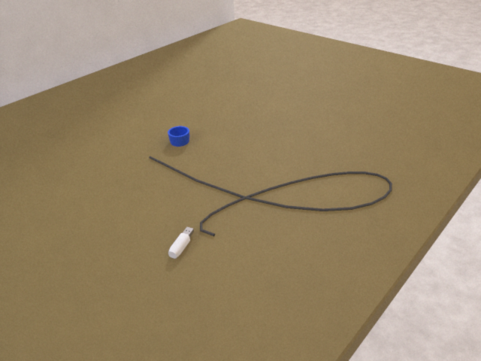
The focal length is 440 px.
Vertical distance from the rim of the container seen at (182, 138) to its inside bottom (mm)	13
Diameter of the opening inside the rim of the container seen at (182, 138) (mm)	26
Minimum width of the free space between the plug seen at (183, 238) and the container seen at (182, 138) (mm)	182
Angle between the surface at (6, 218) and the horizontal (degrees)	0
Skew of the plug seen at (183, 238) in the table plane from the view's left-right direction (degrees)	67
